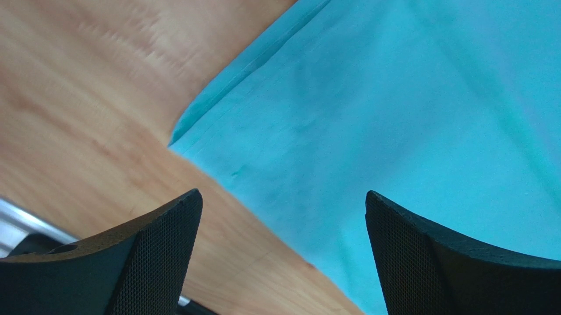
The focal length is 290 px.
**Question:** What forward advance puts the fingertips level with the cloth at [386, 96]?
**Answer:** Approx. 3.3 in.

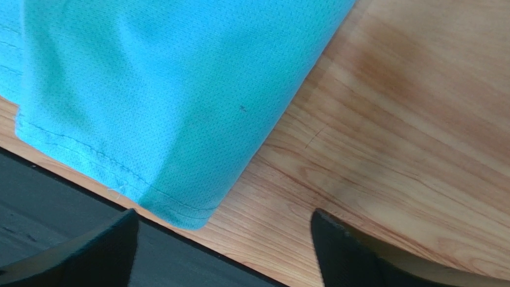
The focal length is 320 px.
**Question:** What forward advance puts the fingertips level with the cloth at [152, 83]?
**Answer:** Approx. 0.9 in.

